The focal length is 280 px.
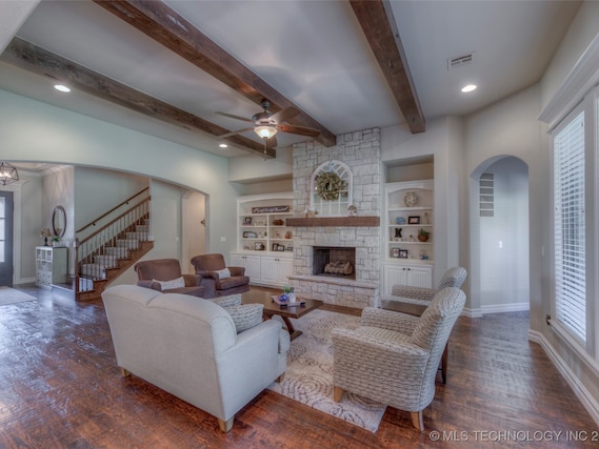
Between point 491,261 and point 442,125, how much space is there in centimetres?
242

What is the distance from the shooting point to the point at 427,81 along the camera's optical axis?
3.62 metres

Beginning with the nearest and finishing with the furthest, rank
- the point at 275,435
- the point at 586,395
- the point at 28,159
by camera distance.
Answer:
the point at 275,435
the point at 586,395
the point at 28,159

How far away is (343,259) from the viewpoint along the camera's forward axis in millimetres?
6098

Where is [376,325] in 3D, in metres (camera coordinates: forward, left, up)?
(2.85, -0.75, -1.01)

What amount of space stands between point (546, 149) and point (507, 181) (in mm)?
1689

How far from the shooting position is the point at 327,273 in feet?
19.7

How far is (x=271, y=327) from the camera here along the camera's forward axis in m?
2.36

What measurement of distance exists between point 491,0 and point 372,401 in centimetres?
341

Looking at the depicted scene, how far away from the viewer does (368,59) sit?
3067 mm

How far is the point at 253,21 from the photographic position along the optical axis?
243cm

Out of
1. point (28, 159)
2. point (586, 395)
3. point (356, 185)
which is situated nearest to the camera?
point (586, 395)

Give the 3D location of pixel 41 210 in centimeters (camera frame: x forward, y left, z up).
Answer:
(759, 732, 39)

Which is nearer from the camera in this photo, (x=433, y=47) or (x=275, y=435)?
(x=275, y=435)

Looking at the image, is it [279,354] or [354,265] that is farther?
[354,265]

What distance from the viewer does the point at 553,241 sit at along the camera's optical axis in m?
3.29

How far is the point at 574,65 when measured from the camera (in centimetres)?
255

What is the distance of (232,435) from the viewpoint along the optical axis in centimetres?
195

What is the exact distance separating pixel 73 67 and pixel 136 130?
2.05 meters

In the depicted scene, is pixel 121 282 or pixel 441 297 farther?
pixel 121 282

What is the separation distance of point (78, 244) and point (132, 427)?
521 centimetres

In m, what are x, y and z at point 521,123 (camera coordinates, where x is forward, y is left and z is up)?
(3.93, -2.95, 1.35)

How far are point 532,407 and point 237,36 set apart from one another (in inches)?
161
